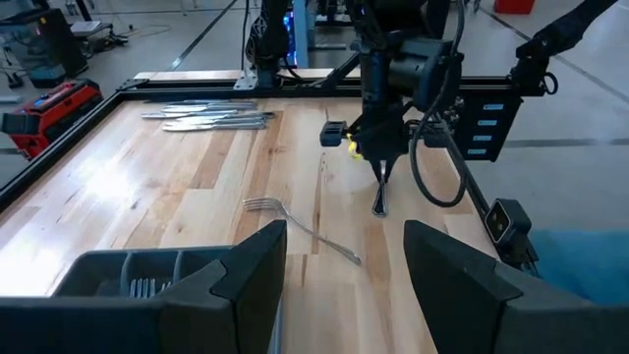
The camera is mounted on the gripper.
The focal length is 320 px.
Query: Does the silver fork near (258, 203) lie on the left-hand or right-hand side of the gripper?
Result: Left
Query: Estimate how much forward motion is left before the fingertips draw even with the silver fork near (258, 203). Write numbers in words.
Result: Thirty-five centimetres
